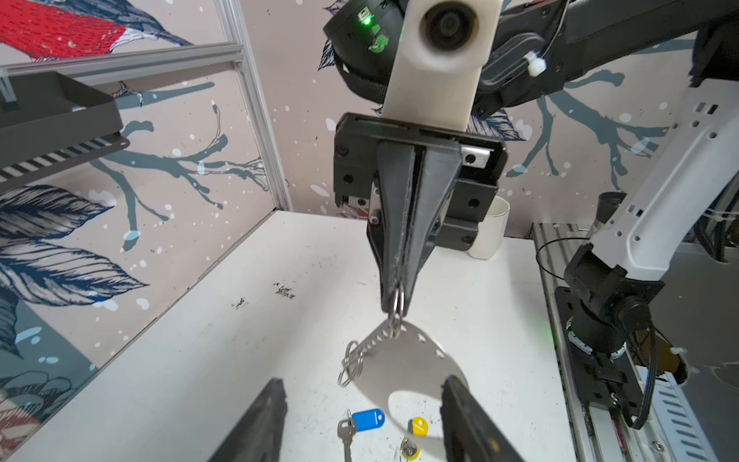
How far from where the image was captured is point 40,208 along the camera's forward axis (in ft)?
1.379

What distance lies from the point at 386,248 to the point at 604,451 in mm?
409

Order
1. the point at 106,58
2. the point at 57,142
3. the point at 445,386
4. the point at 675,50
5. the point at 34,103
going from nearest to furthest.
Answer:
1. the point at 445,386
2. the point at 57,142
3. the point at 34,103
4. the point at 106,58
5. the point at 675,50

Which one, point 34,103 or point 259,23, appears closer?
point 34,103

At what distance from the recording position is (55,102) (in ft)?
1.257

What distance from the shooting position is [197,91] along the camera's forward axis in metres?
0.631

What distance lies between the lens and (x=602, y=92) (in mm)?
525

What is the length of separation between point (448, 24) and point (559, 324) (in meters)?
0.505

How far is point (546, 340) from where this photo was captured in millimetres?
457

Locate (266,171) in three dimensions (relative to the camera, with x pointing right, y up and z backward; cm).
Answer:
(-31.9, 17.2, -86.4)

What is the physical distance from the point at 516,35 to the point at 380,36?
0.365 ft

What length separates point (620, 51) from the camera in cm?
21.6

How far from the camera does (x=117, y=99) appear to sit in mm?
495

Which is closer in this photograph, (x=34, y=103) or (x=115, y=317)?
(x=34, y=103)

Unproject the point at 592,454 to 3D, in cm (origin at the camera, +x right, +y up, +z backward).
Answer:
(25.9, -24.3, -34.2)

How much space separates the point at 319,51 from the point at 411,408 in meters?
0.683

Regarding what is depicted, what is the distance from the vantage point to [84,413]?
422mm

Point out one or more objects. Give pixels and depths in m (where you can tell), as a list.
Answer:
- blue key [368,418]: 0.384 m
- keyring [400,364]
